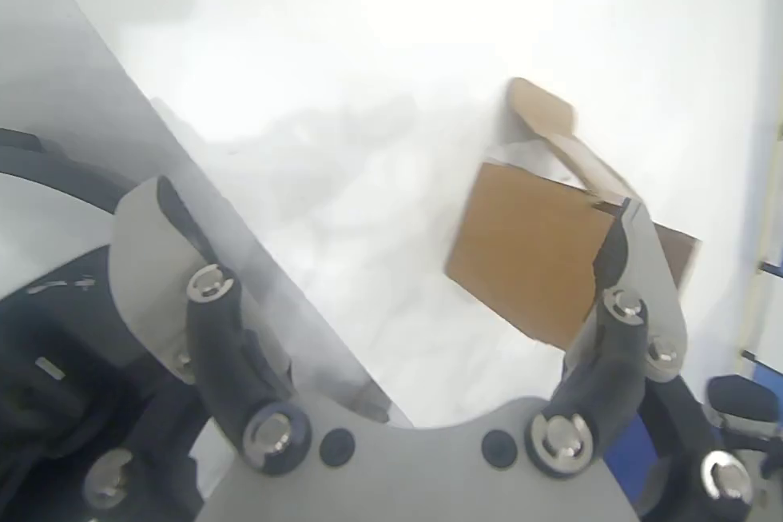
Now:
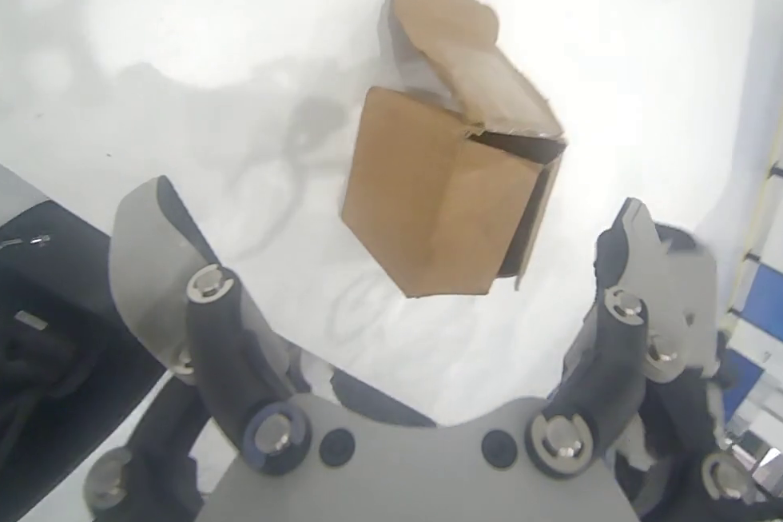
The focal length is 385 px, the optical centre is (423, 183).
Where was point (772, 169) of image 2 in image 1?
[761, 265]
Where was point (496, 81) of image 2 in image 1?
[590, 168]
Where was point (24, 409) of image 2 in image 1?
[24, 466]
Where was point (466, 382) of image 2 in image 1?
hidden
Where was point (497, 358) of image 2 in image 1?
hidden
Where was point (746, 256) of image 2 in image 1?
[742, 353]
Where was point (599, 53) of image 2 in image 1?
[640, 150]
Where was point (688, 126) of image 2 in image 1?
[703, 216]
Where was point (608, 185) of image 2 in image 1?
hidden
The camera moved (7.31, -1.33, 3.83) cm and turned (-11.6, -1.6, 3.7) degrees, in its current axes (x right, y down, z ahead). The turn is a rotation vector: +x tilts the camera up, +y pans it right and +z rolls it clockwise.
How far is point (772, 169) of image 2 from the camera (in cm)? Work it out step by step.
In image 1: (761, 265)
Lens distortion: too large to triangulate
Estimated depth ≈ 327.5 cm
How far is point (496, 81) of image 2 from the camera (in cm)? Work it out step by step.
In image 1: (590, 168)
Lens distortion: small
With the camera's turn undone = (590, 168) rotated by (11.6, 1.6, -3.7) degrees = (605, 76)
Disparity in x = 605 - 496 = 109 px
Pixels from centre = 605 - 423 = 182 px
Depth = (focal length × move right - pixels from centre × move ahead) / disparity = (385 × 7.31 - 182 × 3.83) / 109 = (2814.35 - 697.06) / 109 = 2117.29 / 109 = 19.4 cm
